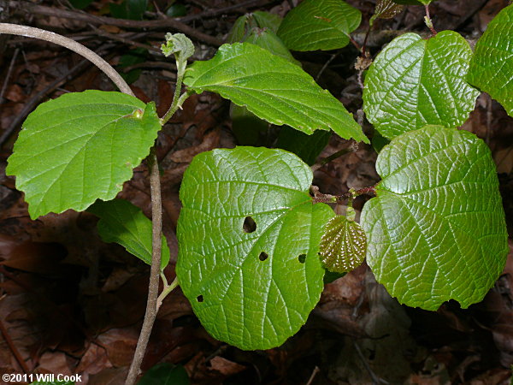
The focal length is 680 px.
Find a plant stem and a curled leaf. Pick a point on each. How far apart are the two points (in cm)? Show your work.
Plant stem: pixel (340, 197), depth ≈ 30.1 cm
Curled leaf: pixel (342, 245), depth ≈ 27.7 cm
Gap in the image plane ≈ 1.9 cm
Depth gap = 30.1 − 27.7 = 2.4 cm
Distance = √(gap in the image plane² + depth gap²) = √(1.9² + 2.4²) = 3.1 cm
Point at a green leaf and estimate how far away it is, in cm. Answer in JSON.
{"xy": [250, 245], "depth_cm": 29.4}
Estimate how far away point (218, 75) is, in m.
0.29
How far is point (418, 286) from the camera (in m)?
0.29
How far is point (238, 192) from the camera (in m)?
0.30
